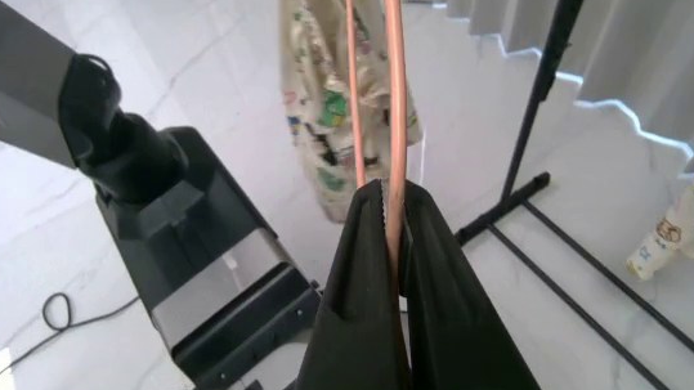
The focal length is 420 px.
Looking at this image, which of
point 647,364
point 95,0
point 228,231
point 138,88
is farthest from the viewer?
point 95,0

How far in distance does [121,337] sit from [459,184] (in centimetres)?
112.7

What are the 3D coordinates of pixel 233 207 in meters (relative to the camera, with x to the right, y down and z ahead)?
(-0.128, 0.015, 0.473)

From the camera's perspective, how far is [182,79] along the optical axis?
5.921 ft

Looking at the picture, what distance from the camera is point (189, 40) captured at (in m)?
1.97

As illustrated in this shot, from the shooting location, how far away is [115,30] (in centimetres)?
207.5

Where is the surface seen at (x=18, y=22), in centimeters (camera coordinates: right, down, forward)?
(-27.7, -14.6, 35.3)

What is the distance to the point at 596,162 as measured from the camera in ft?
4.37

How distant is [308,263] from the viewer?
4.132ft

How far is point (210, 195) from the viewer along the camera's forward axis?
1.604 ft

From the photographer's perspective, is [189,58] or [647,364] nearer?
[647,364]

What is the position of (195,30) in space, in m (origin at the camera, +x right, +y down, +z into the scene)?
(-0.730, -0.792, 2.012)

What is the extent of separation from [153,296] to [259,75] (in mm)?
1482

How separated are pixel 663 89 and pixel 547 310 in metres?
0.80

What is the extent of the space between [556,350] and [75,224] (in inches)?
61.57

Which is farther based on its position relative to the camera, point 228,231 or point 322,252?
point 322,252

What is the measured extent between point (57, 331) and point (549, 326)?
1.41 metres

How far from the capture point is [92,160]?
1.386ft

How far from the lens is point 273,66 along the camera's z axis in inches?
70.97

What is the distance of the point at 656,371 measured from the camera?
0.97 m

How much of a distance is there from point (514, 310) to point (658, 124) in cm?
81.9

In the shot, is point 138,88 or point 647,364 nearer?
point 647,364

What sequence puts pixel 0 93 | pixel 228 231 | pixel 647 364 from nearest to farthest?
pixel 0 93, pixel 228 231, pixel 647 364
